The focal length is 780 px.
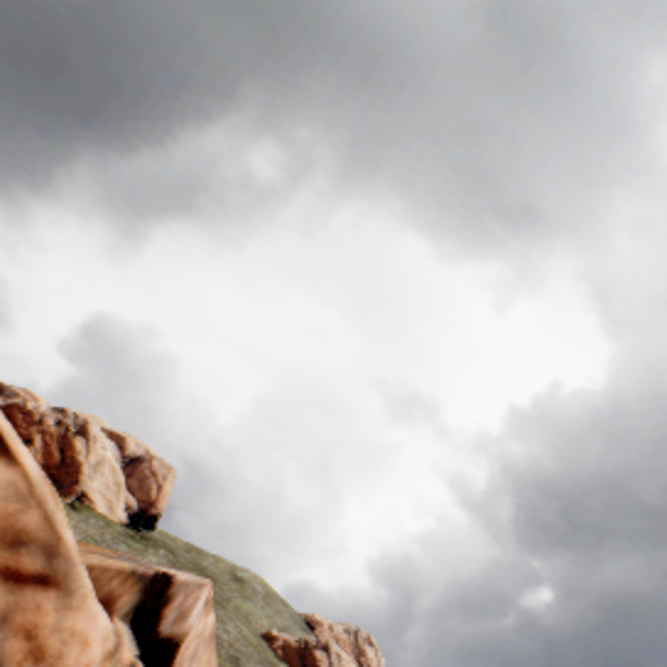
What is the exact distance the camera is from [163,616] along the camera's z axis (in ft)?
40.7

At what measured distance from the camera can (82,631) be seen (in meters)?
7.88

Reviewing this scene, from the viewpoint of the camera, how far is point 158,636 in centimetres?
1229

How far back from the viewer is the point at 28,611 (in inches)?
294

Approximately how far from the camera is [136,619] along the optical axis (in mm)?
12120
